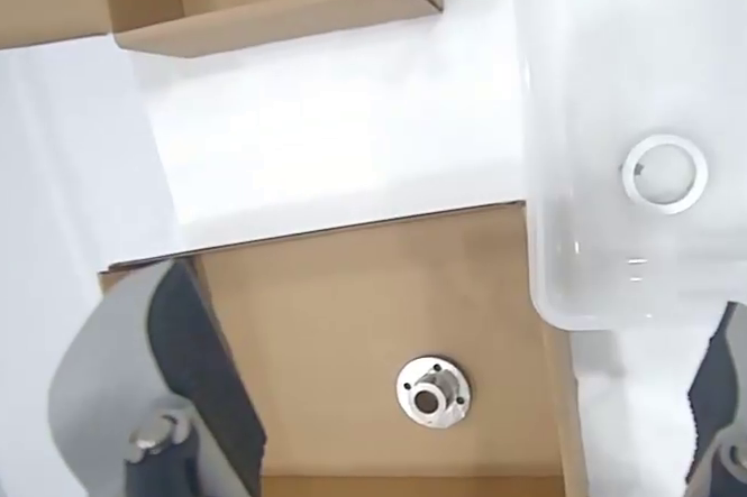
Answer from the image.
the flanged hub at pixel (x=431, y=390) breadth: 56 mm
